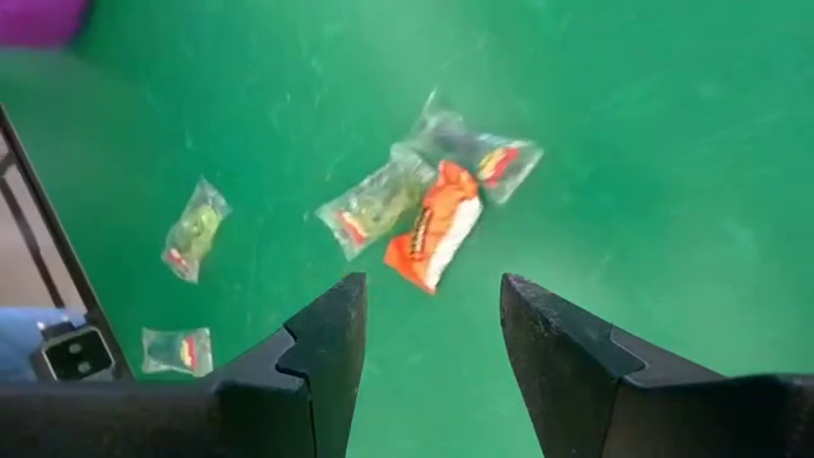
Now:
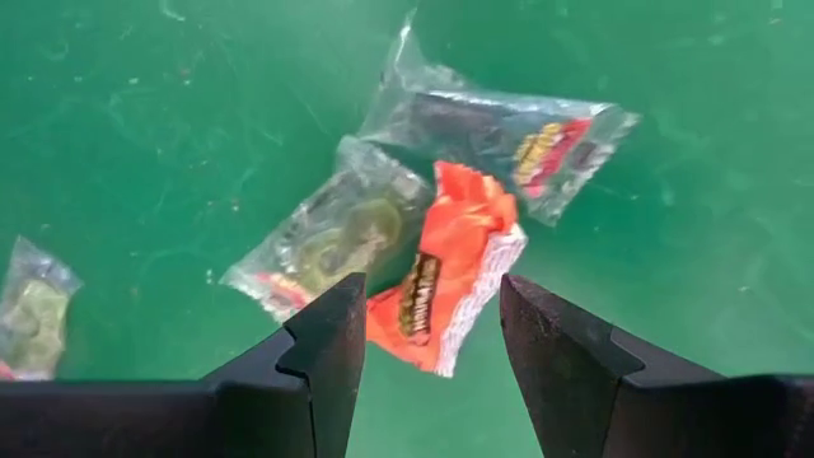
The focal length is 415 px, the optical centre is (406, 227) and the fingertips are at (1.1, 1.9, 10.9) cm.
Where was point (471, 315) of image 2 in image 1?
[450, 251]
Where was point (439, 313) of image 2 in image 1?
[429, 243]
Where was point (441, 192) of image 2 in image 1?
[441, 178]
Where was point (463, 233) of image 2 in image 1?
[448, 199]
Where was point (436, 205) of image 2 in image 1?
[437, 184]
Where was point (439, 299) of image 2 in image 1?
[430, 234]
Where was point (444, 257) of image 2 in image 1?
[435, 211]
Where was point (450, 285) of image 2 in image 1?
[436, 226]
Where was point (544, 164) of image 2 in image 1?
[496, 170]
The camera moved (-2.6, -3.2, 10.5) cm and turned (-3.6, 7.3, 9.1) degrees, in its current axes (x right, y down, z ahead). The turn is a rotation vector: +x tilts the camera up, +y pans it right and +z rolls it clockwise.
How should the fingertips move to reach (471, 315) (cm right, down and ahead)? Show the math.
Match in image 1: (450, 251)
Lens distortion: small
Corrected for the turn = (450, 251) rotated by (3.6, -7.3, -9.1) degrees = (398, 222)
Parallax in y = 222 - 315 = -93 px
Pixels from centre = 222 - 227 = -5 px
Depth = (focal length × move down - pixels from centre × move ahead) / parallax = (415 × (-3.2) - (-5) × 10.5) / (-93) = (-1328 - (-52.5)) / (-93) = -1275.5 / (-93) = 13.7 cm
Right of the camera = (x - centre x) × depth / focal length = (471 - 406) × 13.7 / 415 = 2.1 cm
Down from the camera = (y - centre y) × depth / focal length = (315 - 227) × 13.7 / 415 = 2.9 cm
From the fingertips = (right, down, depth) - fingertips = (2.1, 2.9, 13.7) - (1.1, 1.9, 10.9) = (1.0, 1.0, 2.8) cm
Would the fingertips close on that exact spot? no
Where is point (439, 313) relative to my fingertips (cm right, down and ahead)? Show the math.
Match in image 1: (429, 243)
Lens distortion: small
Corrected for the turn = (429, 243) rotated by (3.6, -7.3, -9.1) degrees = (376, 217)
Parallax in y = 217 - 313 = -96 px
Pixels from centre = 217 - 227 = -10 px
Depth = (focal length × move down - pixels from centre × move ahead) / parallax = (415 × (-3.2) - (-10) × 10.5) / (-96) = (-1328 - (-105)) / (-96) = -1223 / (-96) = 12.7 cm
Right of the camera = (x - centre x) × depth / focal length = (439 - 406) × 12.7 / 415 = 1.0 cm
Down from the camera = (y - centre y) × depth / focal length = (313 - 227) × 12.7 / 415 = 2.6 cm
From the fingertips = (right, down, depth) - fingertips = (1.0, 2.6, 12.7) - (1.1, 1.9, 10.9) = (-0.1, 0.7, 1.8) cm
Would the fingertips close on that exact spot? maybe
